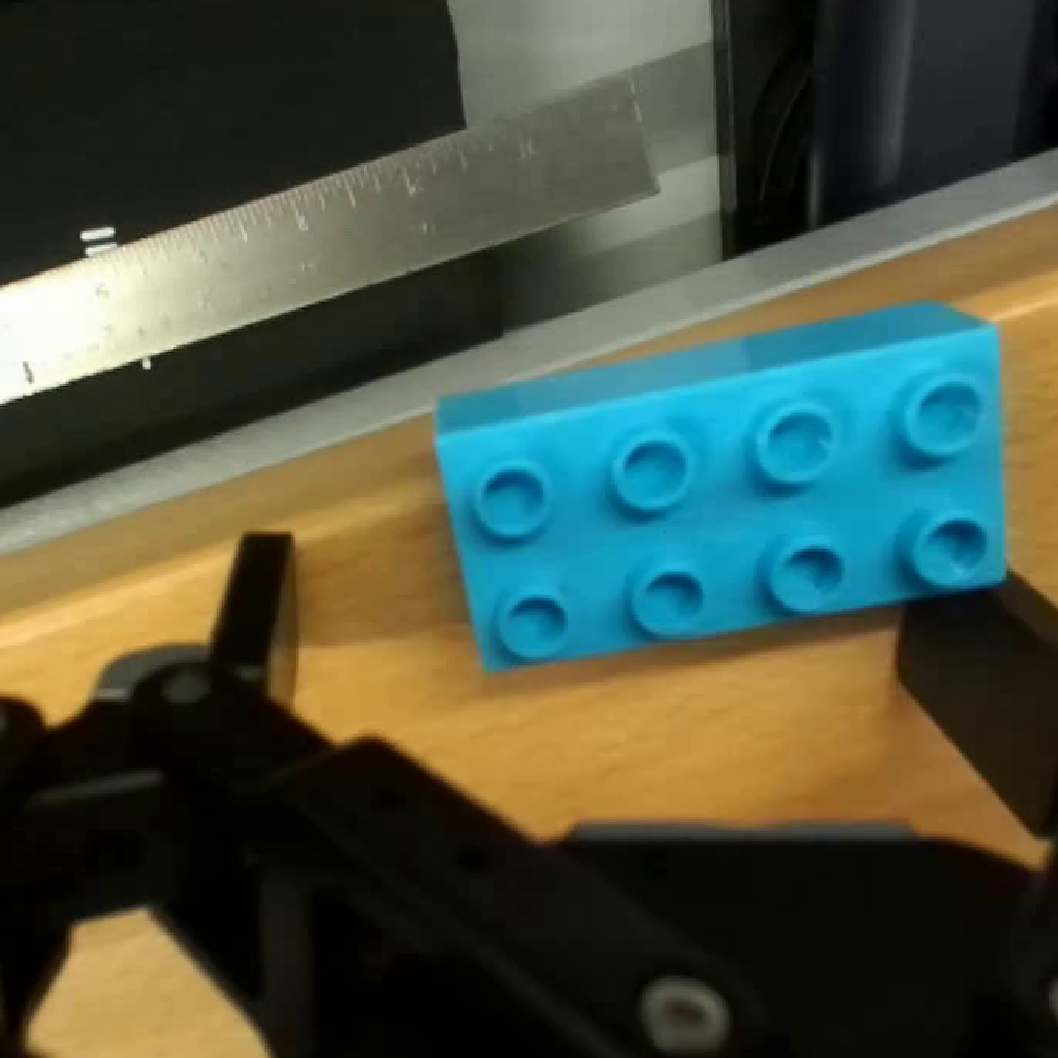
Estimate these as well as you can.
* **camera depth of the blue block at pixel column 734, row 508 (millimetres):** 134
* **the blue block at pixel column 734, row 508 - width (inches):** 1.4
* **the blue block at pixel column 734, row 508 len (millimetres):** 64
